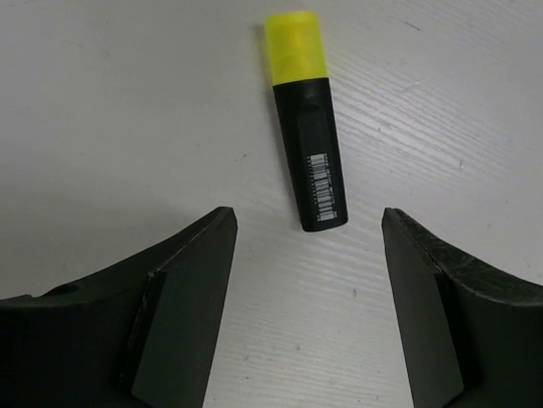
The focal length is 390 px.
**how far is the yellow highlighter located at [306, 132] in front of gripper along the direction its pointing
A: 5.0 centimetres
B: 17.2 centimetres
C: 9.3 centimetres**
A

**Which way is the yellow highlighter located at [306, 132] from the fingertips, left or right, and how far?**
0.2 centimetres to the left

